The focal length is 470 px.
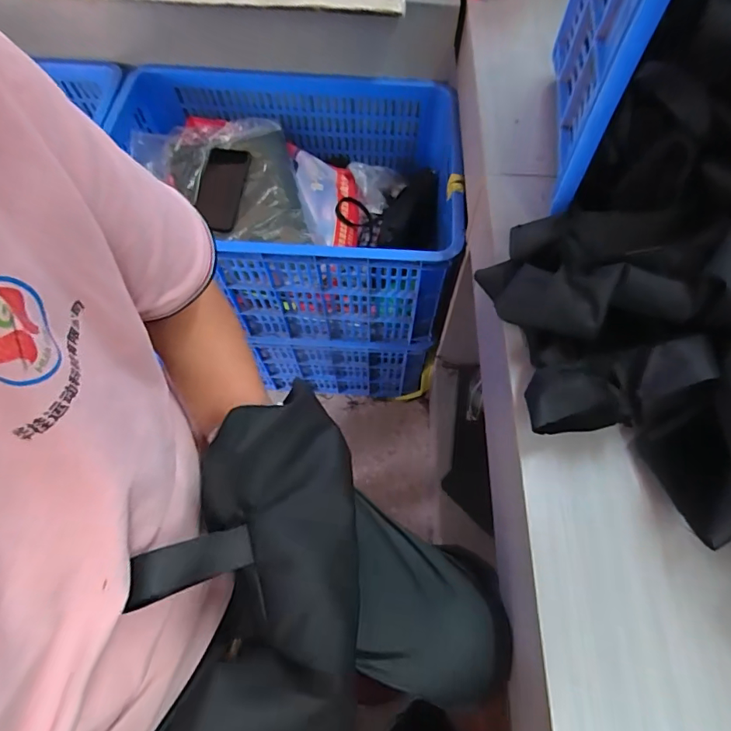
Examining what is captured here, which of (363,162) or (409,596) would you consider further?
(363,162)

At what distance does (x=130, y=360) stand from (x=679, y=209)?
44.4cm

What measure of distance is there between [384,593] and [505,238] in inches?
17.79

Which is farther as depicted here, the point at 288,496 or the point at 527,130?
the point at 527,130

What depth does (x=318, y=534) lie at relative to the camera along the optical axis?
34.3cm

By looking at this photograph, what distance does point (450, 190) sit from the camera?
2.380ft

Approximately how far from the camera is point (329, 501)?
0.36m

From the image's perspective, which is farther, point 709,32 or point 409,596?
point 409,596

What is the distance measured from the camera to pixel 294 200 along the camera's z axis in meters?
0.83

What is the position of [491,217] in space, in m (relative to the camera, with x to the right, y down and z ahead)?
(0.171, -0.200, 0.606)

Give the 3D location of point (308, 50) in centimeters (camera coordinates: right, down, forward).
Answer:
(-9.3, -53.3, 75.4)

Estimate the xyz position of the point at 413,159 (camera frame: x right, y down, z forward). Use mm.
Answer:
(104, -431, 938)

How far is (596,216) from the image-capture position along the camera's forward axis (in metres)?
0.42

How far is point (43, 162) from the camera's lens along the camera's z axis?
0.20m

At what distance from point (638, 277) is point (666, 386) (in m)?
0.09

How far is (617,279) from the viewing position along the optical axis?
35.8 centimetres

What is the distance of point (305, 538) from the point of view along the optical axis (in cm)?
33.9

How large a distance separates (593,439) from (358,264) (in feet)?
1.33

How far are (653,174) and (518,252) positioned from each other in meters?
0.13

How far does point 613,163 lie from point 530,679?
460 millimetres

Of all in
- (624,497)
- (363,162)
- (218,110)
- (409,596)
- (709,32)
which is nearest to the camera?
(709,32)

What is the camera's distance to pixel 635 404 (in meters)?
0.36

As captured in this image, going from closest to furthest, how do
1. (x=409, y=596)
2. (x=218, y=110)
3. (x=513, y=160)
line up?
(x=409, y=596) < (x=513, y=160) < (x=218, y=110)
